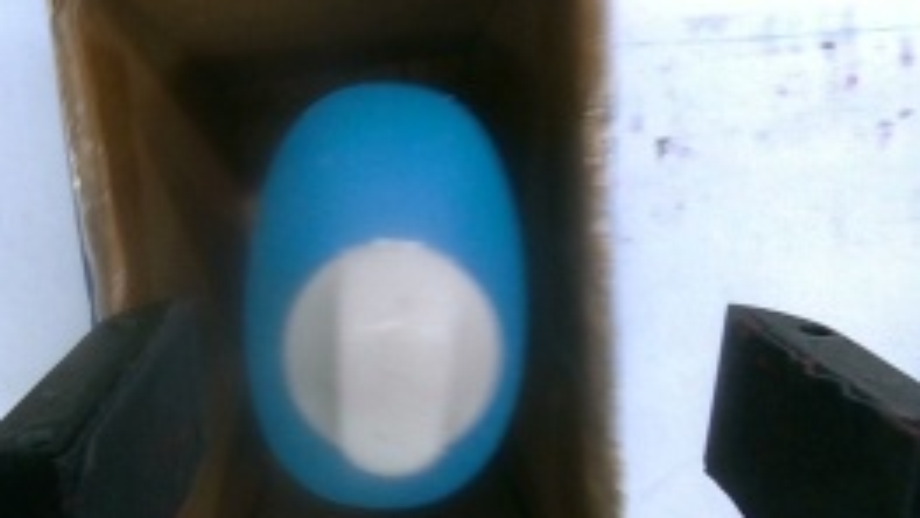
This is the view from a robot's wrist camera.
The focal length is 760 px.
How much is the width of the white cap? Answer in a sentence.
Answer:
The width of the white cap is 0.038 m.
The box and the white cap: which one is nearer to the camera? Answer in a sentence.
Answer:
Measured from the camera, the closer of the box and the white cap is the white cap.
How far does the camera sit from the blue bottle? Answer in a sentence.
Answer:
Relative to the camera, the blue bottle sits at a depth of 0.147 m.
